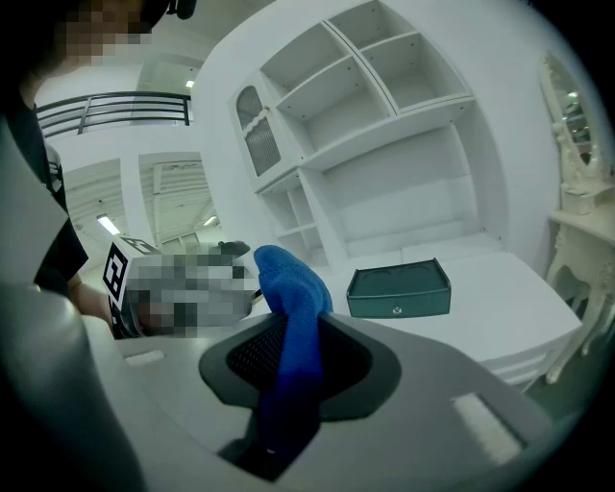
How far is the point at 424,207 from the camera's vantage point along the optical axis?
566mm

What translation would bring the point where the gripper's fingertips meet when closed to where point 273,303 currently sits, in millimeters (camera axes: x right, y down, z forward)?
(-18, -6, 0)

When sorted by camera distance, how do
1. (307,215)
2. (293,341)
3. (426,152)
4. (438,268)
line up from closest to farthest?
(293,341) < (438,268) < (426,152) < (307,215)

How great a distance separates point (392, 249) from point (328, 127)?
2.382 feet

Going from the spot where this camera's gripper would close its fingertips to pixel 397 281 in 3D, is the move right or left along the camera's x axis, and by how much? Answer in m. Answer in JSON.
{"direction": "right", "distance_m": 0.246}

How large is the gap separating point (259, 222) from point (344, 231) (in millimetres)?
756

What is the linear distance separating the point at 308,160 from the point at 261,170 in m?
0.259

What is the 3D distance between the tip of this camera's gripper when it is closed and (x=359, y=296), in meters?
0.284

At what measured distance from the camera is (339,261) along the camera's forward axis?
70.0 centimetres

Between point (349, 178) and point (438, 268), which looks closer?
point (438, 268)

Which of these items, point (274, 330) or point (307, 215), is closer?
point (274, 330)

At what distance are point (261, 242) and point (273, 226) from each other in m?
0.586

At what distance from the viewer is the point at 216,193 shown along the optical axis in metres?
1.483

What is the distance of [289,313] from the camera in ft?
0.326

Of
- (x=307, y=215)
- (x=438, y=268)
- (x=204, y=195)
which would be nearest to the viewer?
(x=438, y=268)

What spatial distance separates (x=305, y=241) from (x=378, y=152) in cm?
67.2

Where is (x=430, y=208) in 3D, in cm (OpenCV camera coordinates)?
(58.8, -16.2, 54.9)

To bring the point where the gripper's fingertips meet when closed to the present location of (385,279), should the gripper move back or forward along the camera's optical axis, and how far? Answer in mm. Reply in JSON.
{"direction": "forward", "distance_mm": 261}

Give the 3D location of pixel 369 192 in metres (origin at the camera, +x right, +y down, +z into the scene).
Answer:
(0.325, -0.256, 0.686)

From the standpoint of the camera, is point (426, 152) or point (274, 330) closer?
point (274, 330)

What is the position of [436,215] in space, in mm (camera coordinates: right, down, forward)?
(617, -127, 543)

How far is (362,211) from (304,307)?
74.0cm

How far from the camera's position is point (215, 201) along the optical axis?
5.044 ft

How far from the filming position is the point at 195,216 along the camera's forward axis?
4.270 meters

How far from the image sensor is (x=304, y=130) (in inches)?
26.61

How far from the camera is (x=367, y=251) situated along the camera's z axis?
2.473 ft

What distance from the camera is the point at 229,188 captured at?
4.351 feet
